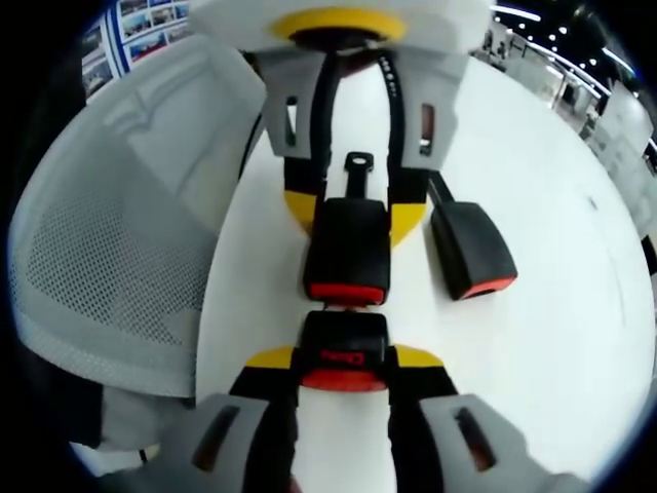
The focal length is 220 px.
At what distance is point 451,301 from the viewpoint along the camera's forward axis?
136 mm

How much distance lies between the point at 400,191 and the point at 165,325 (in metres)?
0.190

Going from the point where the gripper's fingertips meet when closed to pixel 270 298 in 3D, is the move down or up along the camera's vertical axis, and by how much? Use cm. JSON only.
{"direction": "up", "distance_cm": 2.8}

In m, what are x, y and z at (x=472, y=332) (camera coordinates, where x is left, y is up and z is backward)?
(-0.098, -0.058, -0.124)

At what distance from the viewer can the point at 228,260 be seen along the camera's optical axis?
162 mm

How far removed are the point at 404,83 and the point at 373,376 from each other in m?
0.140

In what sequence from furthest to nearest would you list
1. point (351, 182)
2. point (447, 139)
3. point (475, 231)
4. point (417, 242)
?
point (351, 182) → point (417, 242) → point (475, 231) → point (447, 139)

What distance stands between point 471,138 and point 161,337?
41.6 cm

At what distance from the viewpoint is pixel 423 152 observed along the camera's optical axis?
3.69 inches

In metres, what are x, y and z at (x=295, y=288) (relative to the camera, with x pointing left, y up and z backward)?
(0.028, -0.026, -0.149)

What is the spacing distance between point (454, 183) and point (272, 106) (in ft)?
0.603

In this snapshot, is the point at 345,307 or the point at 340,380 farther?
the point at 345,307

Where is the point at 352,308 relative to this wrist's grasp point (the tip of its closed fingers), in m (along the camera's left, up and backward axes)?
(-0.007, 0.025, -0.007)

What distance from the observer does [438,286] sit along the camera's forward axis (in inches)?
5.61

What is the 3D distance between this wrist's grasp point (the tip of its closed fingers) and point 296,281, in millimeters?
56

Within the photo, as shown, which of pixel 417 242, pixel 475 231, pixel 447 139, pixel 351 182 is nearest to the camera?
pixel 447 139

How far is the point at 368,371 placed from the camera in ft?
0.324

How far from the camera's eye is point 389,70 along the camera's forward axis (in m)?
0.070

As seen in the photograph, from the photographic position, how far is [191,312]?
15.1 centimetres

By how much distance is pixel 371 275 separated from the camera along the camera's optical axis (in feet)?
0.390

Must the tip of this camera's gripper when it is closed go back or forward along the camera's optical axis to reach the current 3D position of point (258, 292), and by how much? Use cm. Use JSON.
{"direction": "forward", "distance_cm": 2.3}

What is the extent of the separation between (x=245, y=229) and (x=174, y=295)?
0.282ft

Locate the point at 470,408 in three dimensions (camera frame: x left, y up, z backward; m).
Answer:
(-0.044, -0.051, -0.045)

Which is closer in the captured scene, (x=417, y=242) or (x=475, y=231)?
(x=475, y=231)

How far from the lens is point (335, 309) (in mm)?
134

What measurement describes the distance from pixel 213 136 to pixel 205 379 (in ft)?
0.836
